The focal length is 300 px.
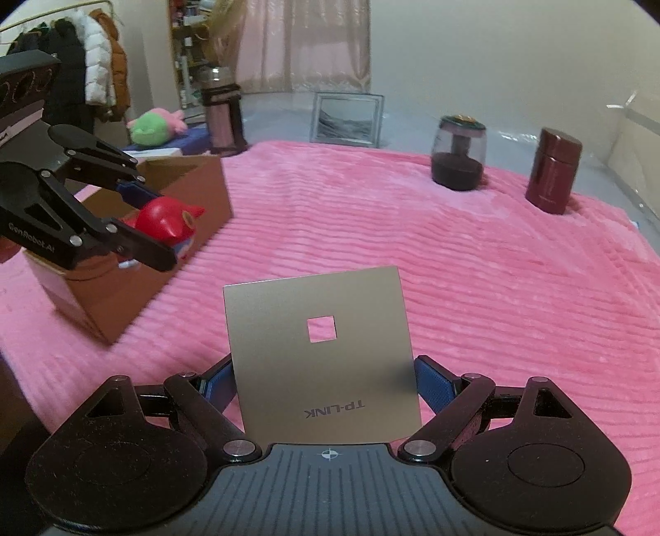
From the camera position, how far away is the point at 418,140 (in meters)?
0.881

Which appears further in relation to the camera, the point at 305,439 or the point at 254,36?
the point at 254,36

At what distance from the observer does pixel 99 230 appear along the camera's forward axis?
0.135 meters

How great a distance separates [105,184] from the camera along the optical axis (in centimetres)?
18.2

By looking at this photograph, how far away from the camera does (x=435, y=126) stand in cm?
104.1

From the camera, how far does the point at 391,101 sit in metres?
1.218

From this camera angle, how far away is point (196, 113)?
172.1cm

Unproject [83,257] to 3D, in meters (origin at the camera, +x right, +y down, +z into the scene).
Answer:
(-0.130, -0.014, 0.127)

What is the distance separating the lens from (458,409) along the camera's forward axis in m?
0.071

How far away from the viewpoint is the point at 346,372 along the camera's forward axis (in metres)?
0.123

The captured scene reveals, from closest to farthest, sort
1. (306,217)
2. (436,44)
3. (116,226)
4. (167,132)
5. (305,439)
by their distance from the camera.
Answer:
1. (305,439)
2. (116,226)
3. (306,217)
4. (167,132)
5. (436,44)

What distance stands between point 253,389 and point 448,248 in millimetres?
412

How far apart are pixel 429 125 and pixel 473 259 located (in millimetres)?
845

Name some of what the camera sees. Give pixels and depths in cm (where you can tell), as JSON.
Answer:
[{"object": "box", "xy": [182, 194]}, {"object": "TP-LINK plate", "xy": [322, 363], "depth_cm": 12.2}]

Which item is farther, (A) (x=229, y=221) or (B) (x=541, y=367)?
(A) (x=229, y=221)

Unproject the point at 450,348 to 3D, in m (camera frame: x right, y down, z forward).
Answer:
(0.138, 0.072, 0.325)

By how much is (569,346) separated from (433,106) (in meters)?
1.231

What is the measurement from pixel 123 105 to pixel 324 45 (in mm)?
1390
